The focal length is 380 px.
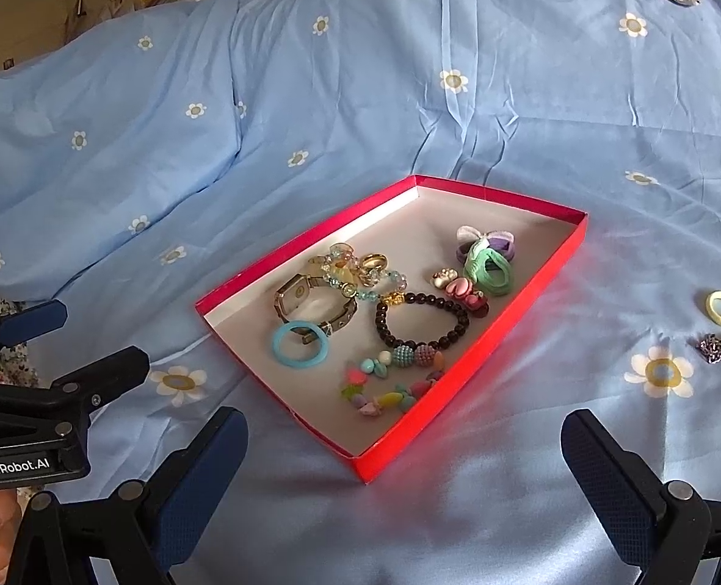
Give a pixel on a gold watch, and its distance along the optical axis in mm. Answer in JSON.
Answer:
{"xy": [298, 296], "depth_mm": 306}

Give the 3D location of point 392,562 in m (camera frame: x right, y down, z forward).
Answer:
(0.010, 0.109, 0.124)

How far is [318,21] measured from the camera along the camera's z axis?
0.626 meters

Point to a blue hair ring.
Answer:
[300,344]

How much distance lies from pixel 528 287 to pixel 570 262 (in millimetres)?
83

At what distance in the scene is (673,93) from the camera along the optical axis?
34.2 cm

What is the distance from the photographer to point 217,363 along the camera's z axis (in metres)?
0.277

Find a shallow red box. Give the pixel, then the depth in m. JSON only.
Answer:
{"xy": [467, 358], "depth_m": 0.195}

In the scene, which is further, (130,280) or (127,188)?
(127,188)

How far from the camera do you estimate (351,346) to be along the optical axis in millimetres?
257

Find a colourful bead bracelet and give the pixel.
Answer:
[394,377]

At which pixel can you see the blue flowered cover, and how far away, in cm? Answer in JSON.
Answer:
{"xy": [638, 157], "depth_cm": 37.4}

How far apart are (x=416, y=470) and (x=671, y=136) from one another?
20.93 inches

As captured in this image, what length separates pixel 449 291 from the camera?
27.0 cm

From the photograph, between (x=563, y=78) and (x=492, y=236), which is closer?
(x=492, y=236)

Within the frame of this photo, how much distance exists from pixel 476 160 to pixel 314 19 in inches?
19.12

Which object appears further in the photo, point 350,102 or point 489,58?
point 350,102

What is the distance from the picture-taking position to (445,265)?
12.26 inches

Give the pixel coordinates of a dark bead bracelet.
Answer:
[422, 319]

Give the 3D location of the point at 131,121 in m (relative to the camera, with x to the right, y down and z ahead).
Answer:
(-0.542, -0.393, 0.689)

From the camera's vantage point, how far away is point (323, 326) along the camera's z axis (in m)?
0.267

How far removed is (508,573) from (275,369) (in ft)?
0.642

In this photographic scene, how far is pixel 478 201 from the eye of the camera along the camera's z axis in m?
0.375
